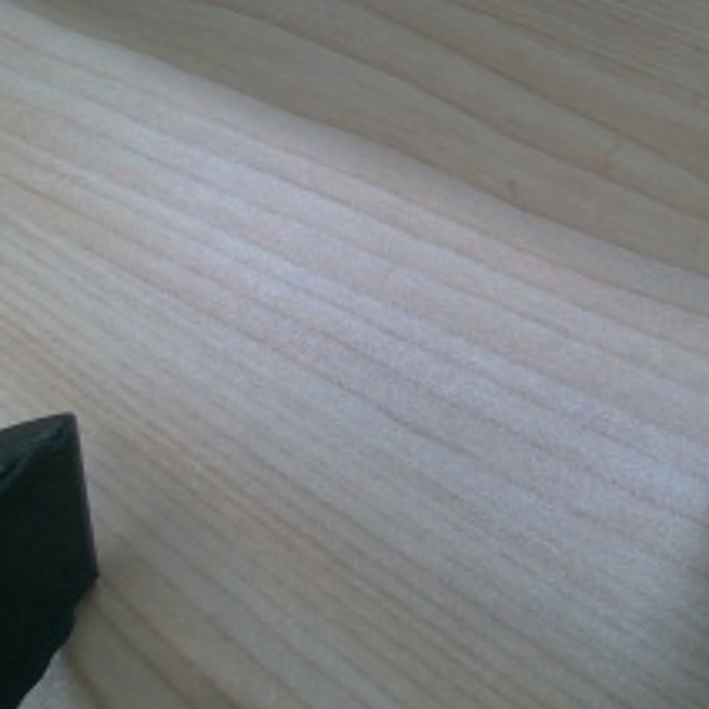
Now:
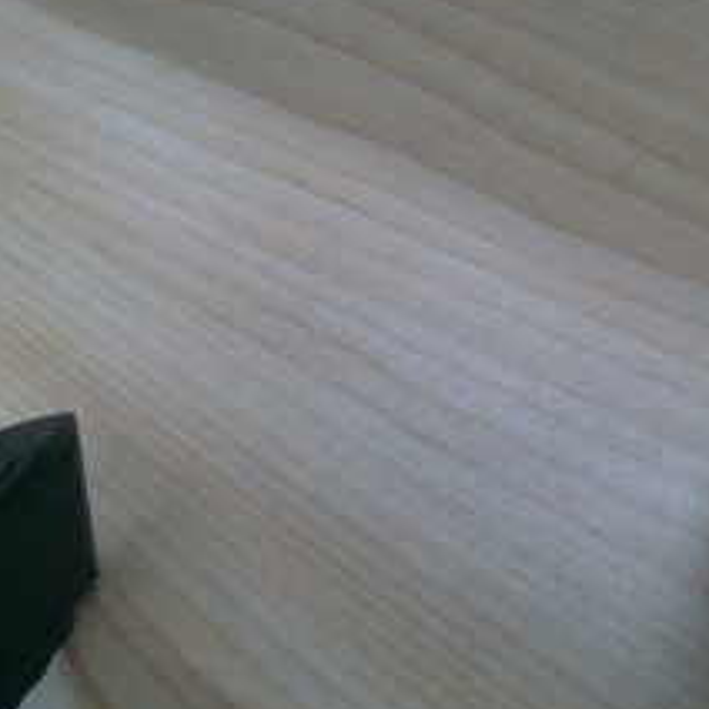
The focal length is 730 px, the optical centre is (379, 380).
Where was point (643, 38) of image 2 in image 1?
[622, 28]
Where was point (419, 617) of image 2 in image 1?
[408, 601]
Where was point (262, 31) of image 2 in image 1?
[244, 27]
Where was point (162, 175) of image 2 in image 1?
[146, 171]
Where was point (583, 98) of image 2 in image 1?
[564, 88]
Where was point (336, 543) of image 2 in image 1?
[324, 531]
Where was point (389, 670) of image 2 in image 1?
[379, 655]
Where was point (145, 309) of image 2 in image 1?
[131, 303]
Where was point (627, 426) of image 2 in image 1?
[611, 410]
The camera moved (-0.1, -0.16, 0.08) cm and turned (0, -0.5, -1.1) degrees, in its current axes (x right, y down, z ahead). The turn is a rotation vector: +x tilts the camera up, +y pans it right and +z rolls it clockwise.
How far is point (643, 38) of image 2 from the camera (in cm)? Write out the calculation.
Same point in image 1: (622, 28)
Lens distortion: small
Without the rotation = (622, 28) rotated by (0, 0.5, 1.1) degrees = (636, 32)
Shift in x = 636 - 643 = -7 px, too small to triangulate
Estimated depth ≈ 14.3 cm
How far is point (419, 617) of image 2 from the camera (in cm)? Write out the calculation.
Same point in image 1: (408, 601)
Lens distortion: small
Without the rotation = (408, 601) rotated by (0, 0.5, 1.1) degrees = (410, 602)
Shift in y = 602 - 617 = -15 px
Pixels from centre = 602 - 380 = 222 px
Depth = (focal length * move down - pixels from centre * move ahead) / shift = (730 * (-0.16) - 222 * 0.08) / (-15) = (-116.8 - 17.76) / (-15) = -134.56 / (-15) = 9.0 cm
